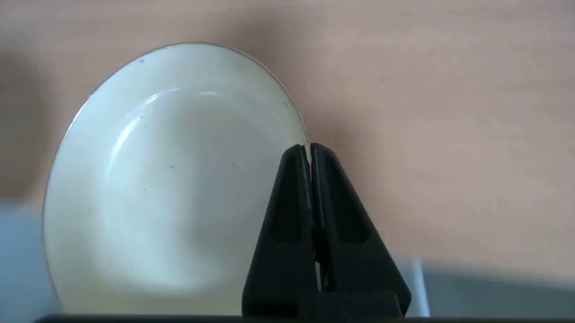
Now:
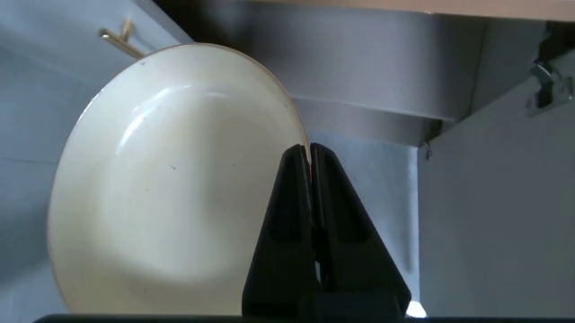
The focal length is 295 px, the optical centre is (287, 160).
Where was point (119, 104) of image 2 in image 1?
moved
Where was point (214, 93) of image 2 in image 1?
moved
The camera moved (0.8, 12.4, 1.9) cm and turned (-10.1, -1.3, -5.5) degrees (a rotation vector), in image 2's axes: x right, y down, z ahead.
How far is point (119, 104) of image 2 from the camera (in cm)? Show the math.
In image 1: it moved, so can't triangulate
Depth by eye: about 17.2 cm
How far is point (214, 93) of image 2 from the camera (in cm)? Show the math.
In image 1: it moved, so can't triangulate
Depth by eye: about 17.2 cm
